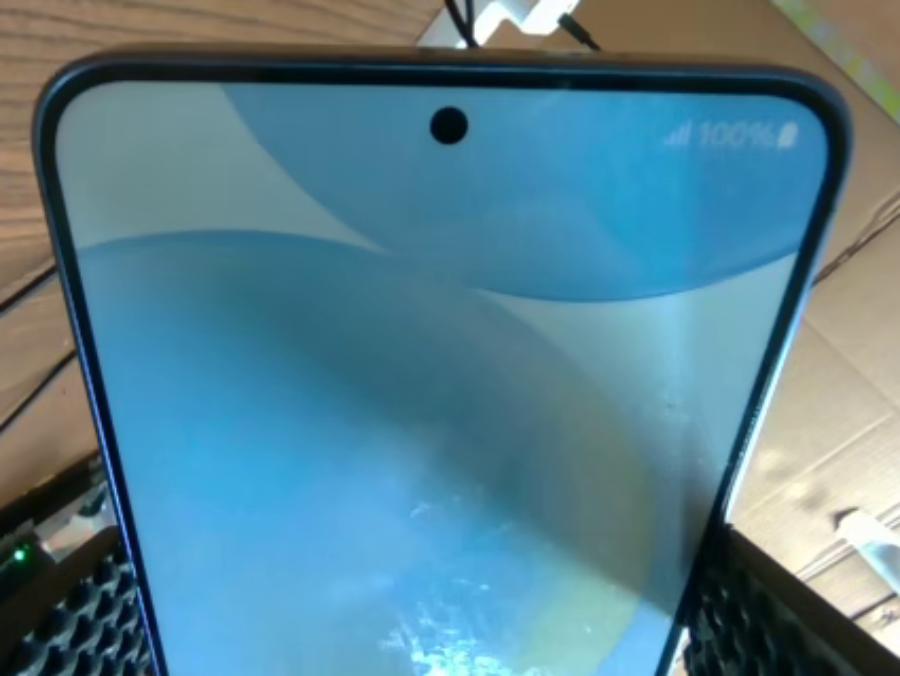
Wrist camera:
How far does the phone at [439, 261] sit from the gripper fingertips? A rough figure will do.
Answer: The phone at [439, 261] is 5 cm away.
